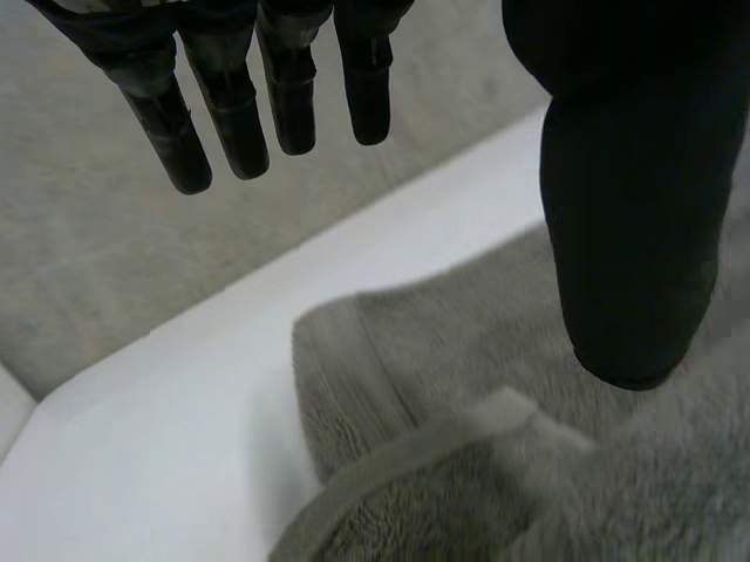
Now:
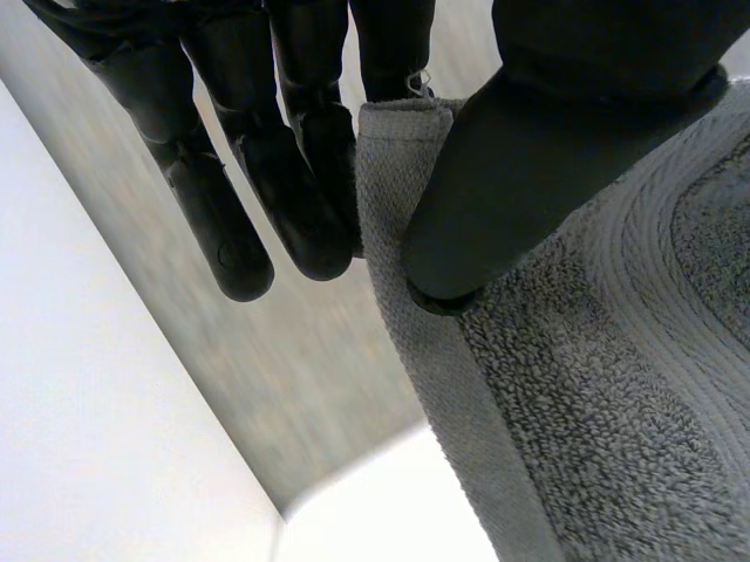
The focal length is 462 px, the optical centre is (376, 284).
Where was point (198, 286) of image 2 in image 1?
out of view
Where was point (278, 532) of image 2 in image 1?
[24, 416]
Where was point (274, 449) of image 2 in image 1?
[20, 318]
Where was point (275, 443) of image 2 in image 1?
[21, 311]
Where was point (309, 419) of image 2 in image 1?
[70, 281]
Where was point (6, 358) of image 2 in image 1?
out of view
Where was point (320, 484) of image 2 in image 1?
[90, 360]
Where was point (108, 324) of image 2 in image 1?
out of view
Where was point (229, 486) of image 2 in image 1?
out of view
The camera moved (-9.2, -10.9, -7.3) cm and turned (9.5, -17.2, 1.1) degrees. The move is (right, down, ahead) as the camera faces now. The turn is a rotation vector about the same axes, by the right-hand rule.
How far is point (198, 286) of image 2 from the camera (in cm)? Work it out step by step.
Match in image 1: out of view, so can't triangulate
Estimated depth ≈ 69.2 cm
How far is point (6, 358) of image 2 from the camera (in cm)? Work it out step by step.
Match in image 1: out of view, so can't triangulate
Estimated depth ≈ 39.6 cm
